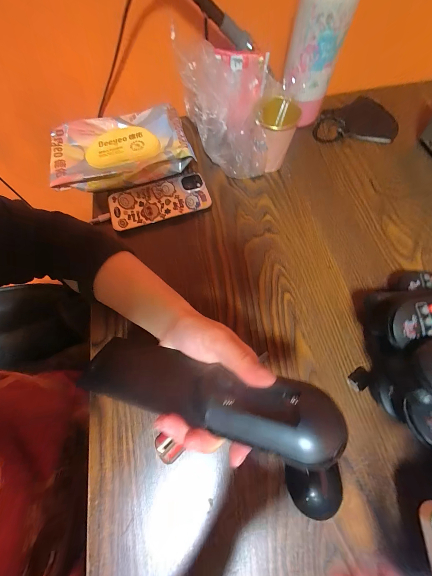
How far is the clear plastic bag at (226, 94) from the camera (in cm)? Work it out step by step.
Edge pixels: (173, 28), (260, 174)
Actual size ~ 25.8 cm
Size in pixels = sqrt((260 - 173)**2 + (174 - 28)**2) = 170 px
Focal length ~ 230 px
Distance from the camera = focal length * actual size / size in pixels = 230 * 25.8 / 170 = 34.9 cm
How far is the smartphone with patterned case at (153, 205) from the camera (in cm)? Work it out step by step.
Edge pixels: (109, 215), (207, 188)
Actual size ~ 15.5 cm
Size in pixels = sqrt((207 - 109)**2 + (215 - 188)**2) = 102 px
Distance from the camera = focal length * actual size / size in pixels = 230 * 15.5 / 102 = 35.0 cm
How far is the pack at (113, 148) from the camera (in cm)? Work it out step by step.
Edge pixels: (49, 174), (192, 148)
Actual size ~ 23.0 cm
Size in pixels = sqrt((192 - 49)**2 + (174 - 148)**2) = 145 px
Distance from the camera = focal length * actual size / size in pixels = 230 * 23.0 / 145 = 36.5 cm
